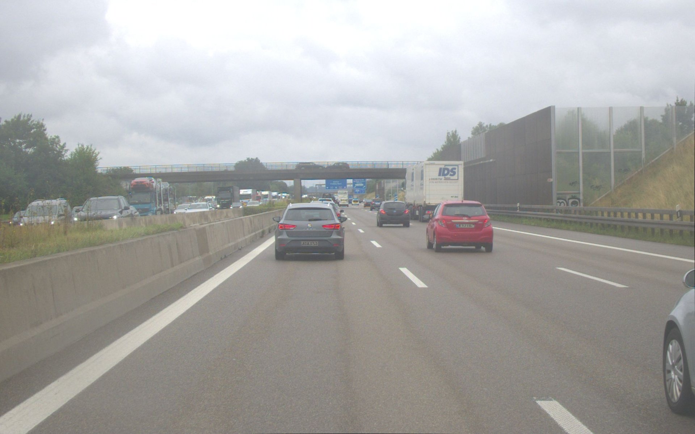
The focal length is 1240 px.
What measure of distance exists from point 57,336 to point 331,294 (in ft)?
26.4

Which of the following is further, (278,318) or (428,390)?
(278,318)

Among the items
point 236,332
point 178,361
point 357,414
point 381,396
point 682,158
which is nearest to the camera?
point 357,414

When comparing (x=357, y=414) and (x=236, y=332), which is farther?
(x=236, y=332)

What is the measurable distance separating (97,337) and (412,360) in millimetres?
3700

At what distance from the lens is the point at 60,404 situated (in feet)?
30.1

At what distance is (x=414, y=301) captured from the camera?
18232 mm

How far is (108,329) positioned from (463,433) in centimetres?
703

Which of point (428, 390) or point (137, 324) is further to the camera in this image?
point (137, 324)

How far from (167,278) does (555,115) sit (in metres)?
61.3

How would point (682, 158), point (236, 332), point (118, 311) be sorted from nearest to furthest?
point (236, 332) → point (118, 311) → point (682, 158)

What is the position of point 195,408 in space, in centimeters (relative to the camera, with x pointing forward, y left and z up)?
(896, 108, -141)

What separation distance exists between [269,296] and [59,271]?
693 centimetres

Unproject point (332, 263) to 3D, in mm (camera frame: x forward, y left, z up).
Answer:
(29012, 285, -1172)

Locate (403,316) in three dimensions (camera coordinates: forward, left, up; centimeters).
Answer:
(1612, -76, -135)

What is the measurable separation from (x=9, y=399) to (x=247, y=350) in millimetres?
3530

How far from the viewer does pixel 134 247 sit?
17257 mm

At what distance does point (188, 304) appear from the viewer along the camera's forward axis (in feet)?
57.9

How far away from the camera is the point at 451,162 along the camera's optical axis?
78.9 meters

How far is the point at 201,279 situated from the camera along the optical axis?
75.8ft

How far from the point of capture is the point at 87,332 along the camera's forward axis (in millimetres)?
13256

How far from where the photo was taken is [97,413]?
8.78 metres

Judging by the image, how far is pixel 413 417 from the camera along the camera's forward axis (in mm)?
8742
